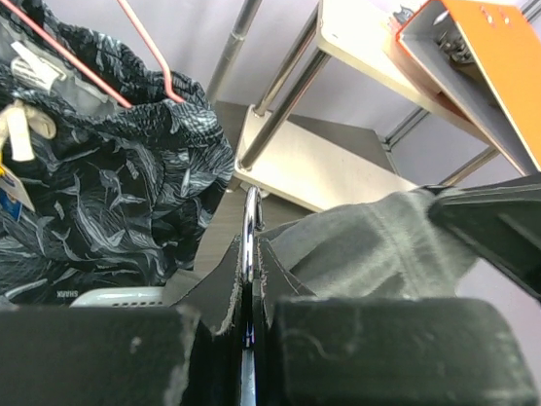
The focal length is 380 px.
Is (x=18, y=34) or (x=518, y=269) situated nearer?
(x=518, y=269)

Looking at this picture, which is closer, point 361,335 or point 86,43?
point 361,335

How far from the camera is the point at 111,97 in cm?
30.2

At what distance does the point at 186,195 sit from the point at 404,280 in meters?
0.18

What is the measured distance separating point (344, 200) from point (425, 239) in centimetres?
56.0

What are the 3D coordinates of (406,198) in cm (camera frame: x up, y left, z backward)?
(0.3, -7.9, -22.4)

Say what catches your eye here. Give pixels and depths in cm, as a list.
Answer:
- shorts (377,254): 21.7 cm

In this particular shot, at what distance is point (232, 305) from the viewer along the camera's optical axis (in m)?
0.08

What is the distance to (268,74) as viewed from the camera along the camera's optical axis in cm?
84.0

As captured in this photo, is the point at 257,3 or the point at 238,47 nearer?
the point at 257,3

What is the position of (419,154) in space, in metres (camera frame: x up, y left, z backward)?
(0.135, -0.414, -1.066)

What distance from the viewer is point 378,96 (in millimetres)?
989

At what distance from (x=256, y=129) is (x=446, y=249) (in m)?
0.58

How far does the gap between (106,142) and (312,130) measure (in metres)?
0.69

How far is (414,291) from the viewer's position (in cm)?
21.8

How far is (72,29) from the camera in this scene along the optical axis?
267mm

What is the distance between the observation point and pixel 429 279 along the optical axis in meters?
0.22

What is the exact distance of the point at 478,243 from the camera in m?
0.22
